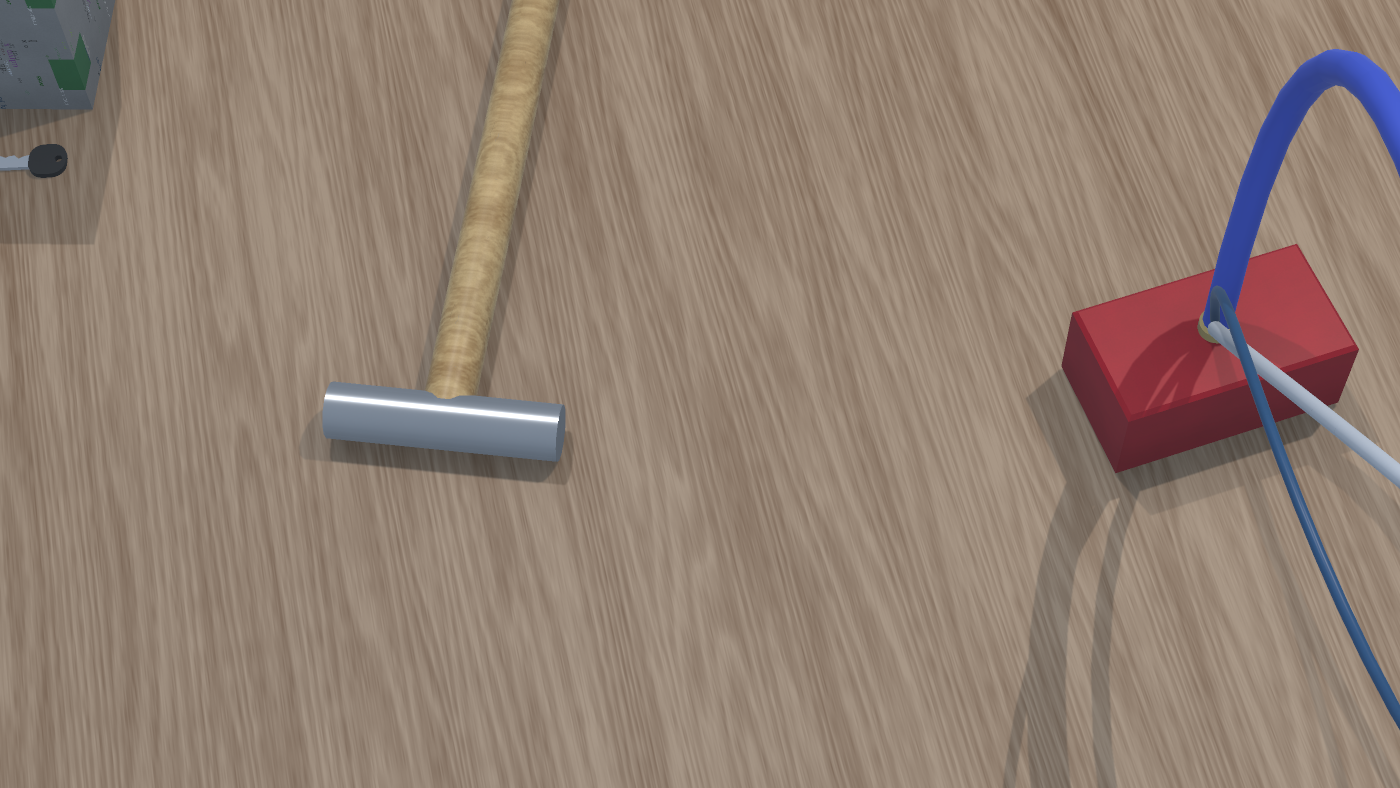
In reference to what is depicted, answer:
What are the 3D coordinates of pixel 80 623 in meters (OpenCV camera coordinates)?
(-0.280, 0.104, 1.077)

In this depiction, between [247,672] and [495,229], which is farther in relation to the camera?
[495,229]

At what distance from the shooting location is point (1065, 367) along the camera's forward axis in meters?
1.130

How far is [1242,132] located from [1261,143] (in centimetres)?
21.7

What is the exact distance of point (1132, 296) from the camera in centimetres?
109.7

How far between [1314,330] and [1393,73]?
0.692 ft

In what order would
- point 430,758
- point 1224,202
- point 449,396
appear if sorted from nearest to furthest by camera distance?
1. point 430,758
2. point 449,396
3. point 1224,202

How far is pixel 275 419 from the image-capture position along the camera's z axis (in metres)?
1.131

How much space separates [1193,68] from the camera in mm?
1231

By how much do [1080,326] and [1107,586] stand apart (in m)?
0.119

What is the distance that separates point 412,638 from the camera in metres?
1.069

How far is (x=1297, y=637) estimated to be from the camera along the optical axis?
3.478ft

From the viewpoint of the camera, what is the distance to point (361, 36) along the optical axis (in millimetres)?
1255

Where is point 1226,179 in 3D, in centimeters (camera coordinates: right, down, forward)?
(26.4, -10.8, 119.4)

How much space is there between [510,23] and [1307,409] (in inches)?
19.59

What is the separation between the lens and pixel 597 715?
1047mm

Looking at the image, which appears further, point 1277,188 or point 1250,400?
point 1277,188

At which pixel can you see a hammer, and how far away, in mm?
(472, 290), 1137 mm
